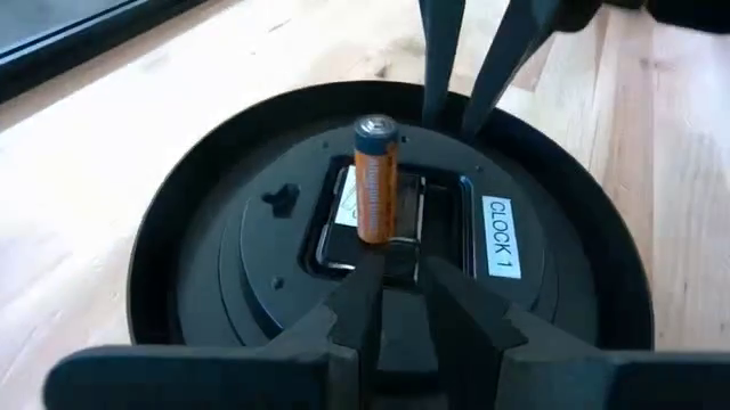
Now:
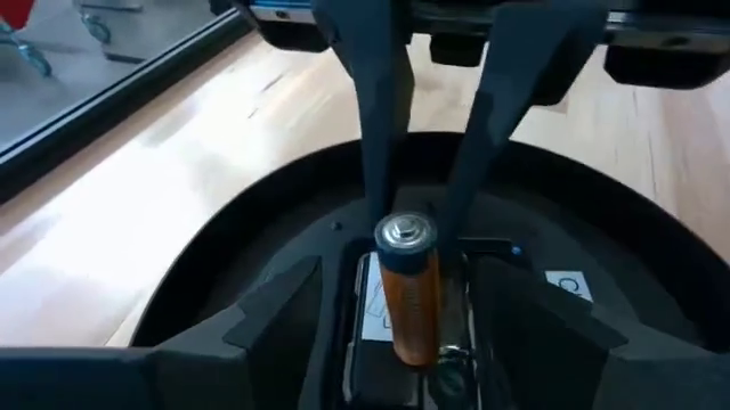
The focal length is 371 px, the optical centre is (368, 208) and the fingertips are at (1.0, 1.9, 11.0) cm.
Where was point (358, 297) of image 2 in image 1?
[336, 195]
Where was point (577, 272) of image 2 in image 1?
[506, 199]
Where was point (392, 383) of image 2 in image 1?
[353, 254]
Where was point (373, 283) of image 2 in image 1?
[348, 187]
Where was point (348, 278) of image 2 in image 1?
[330, 182]
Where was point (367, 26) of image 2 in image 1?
out of view
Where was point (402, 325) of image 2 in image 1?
[363, 203]
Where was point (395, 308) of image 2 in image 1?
[360, 185]
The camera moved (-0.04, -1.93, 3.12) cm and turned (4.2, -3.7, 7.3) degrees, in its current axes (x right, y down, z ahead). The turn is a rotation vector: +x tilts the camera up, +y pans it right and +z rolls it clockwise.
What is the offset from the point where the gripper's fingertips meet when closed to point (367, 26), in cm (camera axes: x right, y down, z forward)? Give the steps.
Match in image 1: out of view, so can't triangulate
Estimated depth ~ 11.8 cm
Right of the camera = (x - centre x) * depth / focal length = (367 - 368) * 11.8 / 371 = 0.0 cm
Down from the camera = (y - centre y) * depth / focal length = (26 - 208) * 11.8 / 371 = -5.8 cm
From the fingertips = (right, down, depth) - fingertips = (0.0, -5.8, 11.8) - (1.0, 1.9, 11.0) = (-1.0, -7.7, 0.8) cm
If I closed now, would that point be between the fingertips? no
